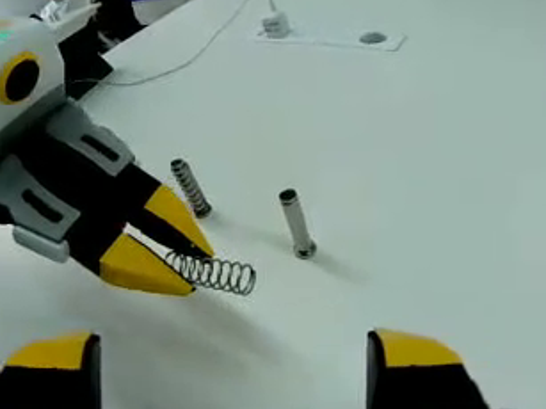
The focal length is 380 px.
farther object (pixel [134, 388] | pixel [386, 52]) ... pixel [386, 52]
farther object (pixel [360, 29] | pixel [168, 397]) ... pixel [360, 29]
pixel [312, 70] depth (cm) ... 45.8
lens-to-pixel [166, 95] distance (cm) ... 52.6
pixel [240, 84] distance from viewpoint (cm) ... 48.3
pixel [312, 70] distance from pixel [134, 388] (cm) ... 40.8
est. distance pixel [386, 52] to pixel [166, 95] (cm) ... 32.3
